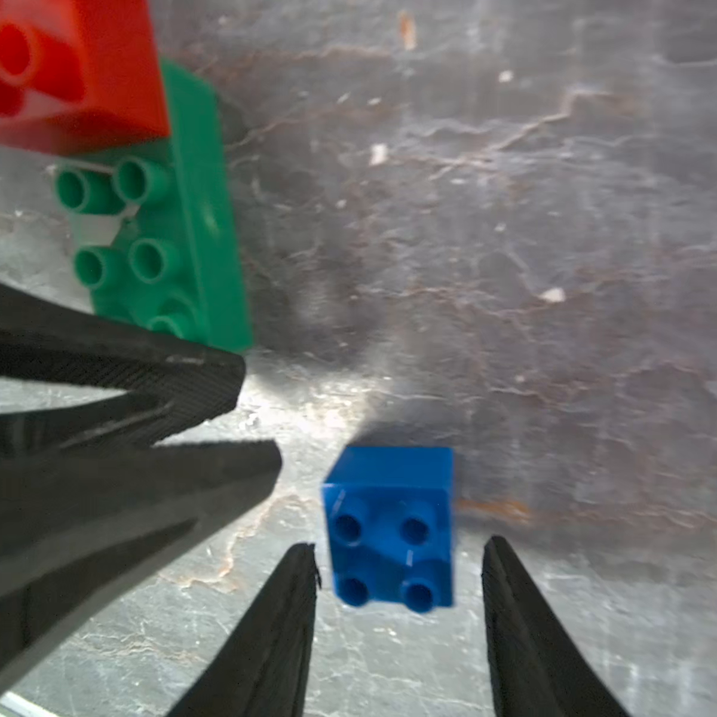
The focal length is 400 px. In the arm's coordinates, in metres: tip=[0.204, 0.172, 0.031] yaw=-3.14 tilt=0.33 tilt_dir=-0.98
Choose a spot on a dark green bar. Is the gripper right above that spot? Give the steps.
Dark green bar: at (196, 217)
Going straight down, the gripper lands at: (399, 572)
Offset right in the picture ≈ -0.049 m
Offset up in the picture ≈ 0.078 m
Picture right, in the arm's axes = (cos(yaw), sin(yaw)) = (cos(-3.14), sin(-3.14)) = (-1.000, -0.002)
Picture up, in the arm's axes = (-sin(yaw), cos(yaw)) = (0.002, -1.000)
Move = offset right × picture right + offset up × picture up = -0.049 × (-1.000, -0.002) + 0.078 × (0.002, -1.000) = (0.049, -0.078) m
New position = tip + move = (0.204, 0.172) + (0.049, -0.078) = (0.253, 0.094) m
Length of the move = √(0.049² + (-0.078)²) = 0.092 m
Lined up (within 0.02 m)? 0.092 ≥ 0.02, so no
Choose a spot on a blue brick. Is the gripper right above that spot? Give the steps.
Blue brick: at (388, 526)
Going straight down, the gripper lands at: (399, 572)
Offset right in the picture ≈ -0.003 m
Offset up in the picture ≈ 0.010 m
Picture right, in the arm's axes = (cos(yaw), sin(yaw)) = (cos(-3.14), sin(-3.14)) = (-1.000, -0.002)
Picture up, in the arm's axes = (-sin(yaw), cos(yaw)) = (0.002, -1.000)
Move = offset right × picture right + offset up × picture up = -0.003 × (-1.000, -0.002) + 0.010 × (0.002, -1.000) = (0.003, -0.010) m
New position = tip + move = (0.204, 0.172) + (0.003, -0.010) = (0.207, 0.162) m
Length of the move = √(0.003² + (-0.010)²) = 0.010 m
Lined up (within 0.02 m)? 0.010 < 0.02, so yes
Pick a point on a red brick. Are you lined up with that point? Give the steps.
Red brick: at (48, 75)
Going straight down, the gripper lands at: (399, 572)
Offset right in the picture ≈ -0.056 m
Offset up in the picture ≈ 0.096 m
Picture right, in the arm's axes = (cos(yaw), sin(yaw)) = (cos(-3.14), sin(-3.14)) = (-1.000, -0.002)
Picture up, in the arm's axes = (-sin(yaw), cos(yaw)) = (0.002, -1.000)
Move = offset right × picture right + offset up × picture up = -0.056 × (-1.000, -0.002) + 0.096 × (0.002, -1.000) = (0.056, -0.096) m
New position = tip + move = (0.204, 0.172) + (0.056, -0.096) = (0.260, 0.076) m
Length of the move = √(0.056² + (-0.096)²) = 0.111 m
Lined up (within 0.02 m)? 0.111 ≥ 0.02, so no
